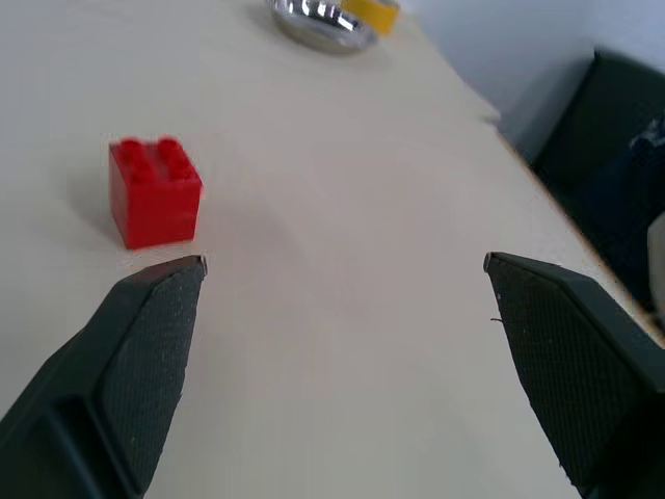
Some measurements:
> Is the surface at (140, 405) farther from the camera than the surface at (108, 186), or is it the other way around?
The surface at (108, 186) is further.
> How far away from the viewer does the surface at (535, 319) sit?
It's 3.2 inches away.
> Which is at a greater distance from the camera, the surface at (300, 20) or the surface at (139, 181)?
I think the surface at (300, 20).
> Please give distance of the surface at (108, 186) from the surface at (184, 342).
Around 6.0 inches, point to point.
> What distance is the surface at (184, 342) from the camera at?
Roughly 3.5 inches from the viewpoint.
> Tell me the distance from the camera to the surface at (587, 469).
The depth is 2.6 inches.
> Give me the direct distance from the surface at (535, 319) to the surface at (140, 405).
Somewhere around 2.9 inches.
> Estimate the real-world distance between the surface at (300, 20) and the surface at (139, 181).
I'd say 14.8 inches.
